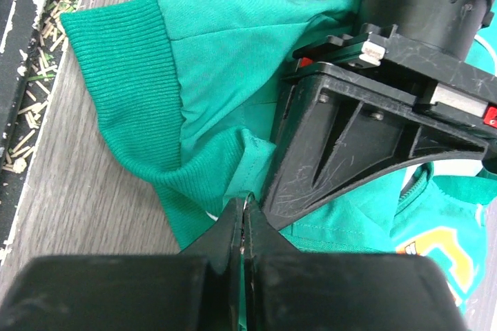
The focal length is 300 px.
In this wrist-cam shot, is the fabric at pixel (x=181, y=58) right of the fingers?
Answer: No
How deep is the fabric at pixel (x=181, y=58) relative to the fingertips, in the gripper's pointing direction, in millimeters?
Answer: 41 millimeters
